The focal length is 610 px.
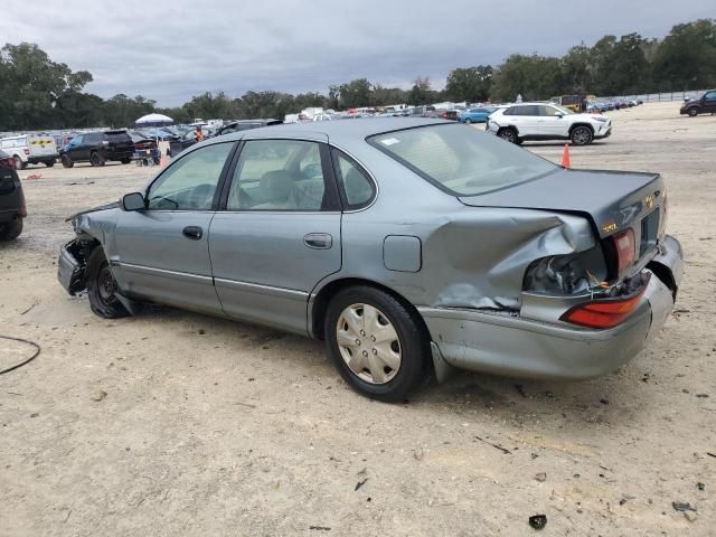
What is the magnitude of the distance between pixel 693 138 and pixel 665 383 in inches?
811

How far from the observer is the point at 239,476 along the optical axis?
292 centimetres

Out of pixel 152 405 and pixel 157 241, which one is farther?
pixel 157 241

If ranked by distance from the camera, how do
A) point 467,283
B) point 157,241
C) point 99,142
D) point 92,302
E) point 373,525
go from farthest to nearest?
point 99,142
point 92,302
point 157,241
point 467,283
point 373,525

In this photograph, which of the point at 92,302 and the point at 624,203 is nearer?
the point at 624,203

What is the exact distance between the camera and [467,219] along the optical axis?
2951 mm

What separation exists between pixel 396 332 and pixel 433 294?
32 cm

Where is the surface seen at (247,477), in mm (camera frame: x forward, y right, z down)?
(2902, -521, 986)

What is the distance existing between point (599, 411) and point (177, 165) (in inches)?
131

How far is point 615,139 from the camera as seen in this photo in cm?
2344

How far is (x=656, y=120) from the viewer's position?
3809cm

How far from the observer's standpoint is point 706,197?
9.31m

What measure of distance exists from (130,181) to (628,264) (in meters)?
17.4

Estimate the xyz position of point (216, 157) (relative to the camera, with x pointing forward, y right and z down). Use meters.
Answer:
(4.31, -0.99, -0.78)

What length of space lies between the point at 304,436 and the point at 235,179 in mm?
1823

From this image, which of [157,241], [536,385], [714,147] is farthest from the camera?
[714,147]

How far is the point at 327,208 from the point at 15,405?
2.30m

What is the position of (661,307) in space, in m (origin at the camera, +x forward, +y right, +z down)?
(3.10, 1.53, 0.19)

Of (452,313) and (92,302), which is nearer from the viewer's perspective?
(452,313)

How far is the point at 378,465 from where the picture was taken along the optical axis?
2.92m

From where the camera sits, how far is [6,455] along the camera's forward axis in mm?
3232

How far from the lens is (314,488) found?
2781mm

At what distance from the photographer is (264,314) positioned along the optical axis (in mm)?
3957
